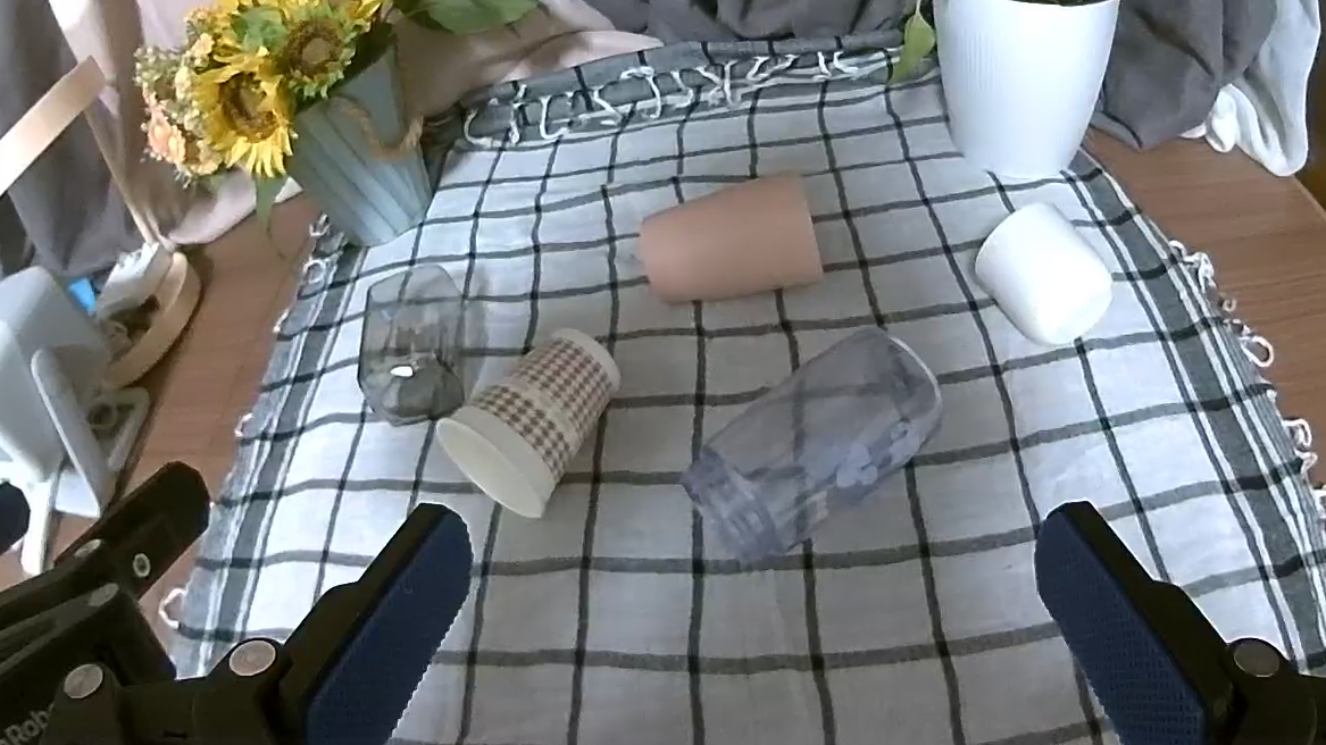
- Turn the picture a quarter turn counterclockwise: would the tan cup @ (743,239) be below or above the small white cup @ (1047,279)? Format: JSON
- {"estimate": "below"}
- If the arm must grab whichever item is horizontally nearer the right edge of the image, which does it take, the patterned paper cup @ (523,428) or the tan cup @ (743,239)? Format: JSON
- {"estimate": "the tan cup"}
